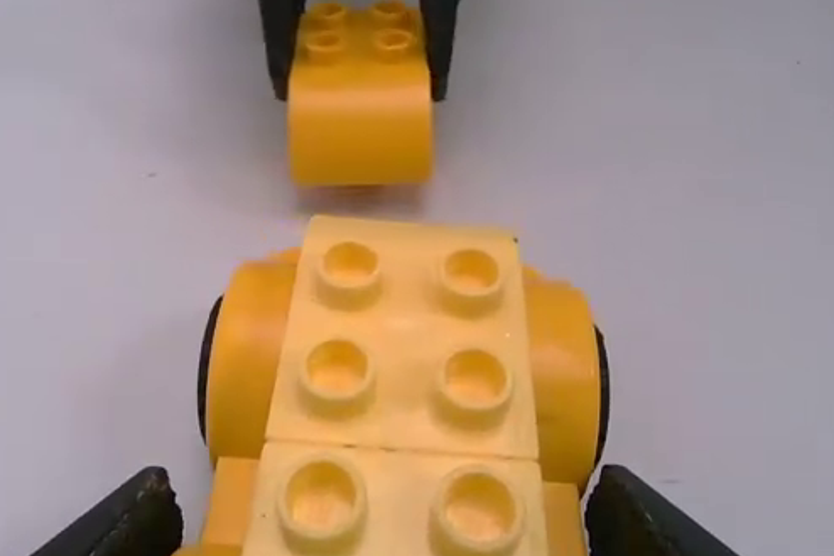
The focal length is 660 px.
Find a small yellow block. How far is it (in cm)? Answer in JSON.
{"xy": [360, 103], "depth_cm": 14.5}
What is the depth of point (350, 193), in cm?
16.5
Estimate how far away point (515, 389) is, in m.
0.081
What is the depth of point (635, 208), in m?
0.160
